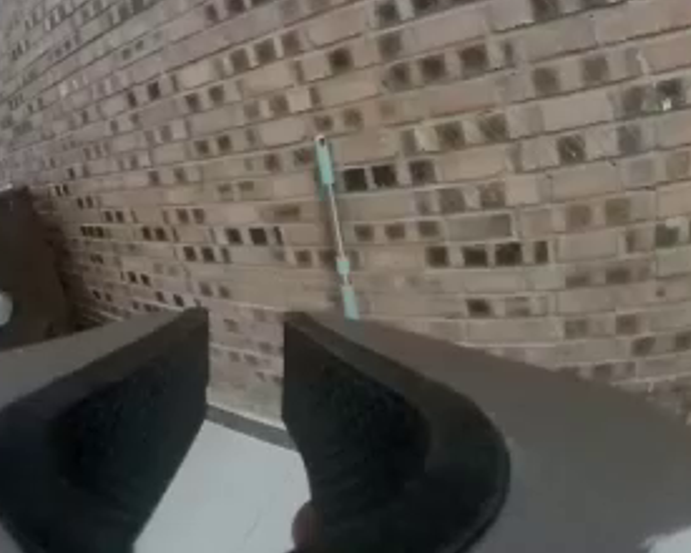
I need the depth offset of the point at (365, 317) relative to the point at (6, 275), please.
-20.3 cm
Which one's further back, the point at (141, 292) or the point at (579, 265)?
The point at (141, 292)
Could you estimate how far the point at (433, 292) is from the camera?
84.9 cm
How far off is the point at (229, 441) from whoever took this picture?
144.6 cm
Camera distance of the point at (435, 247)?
78.8 cm
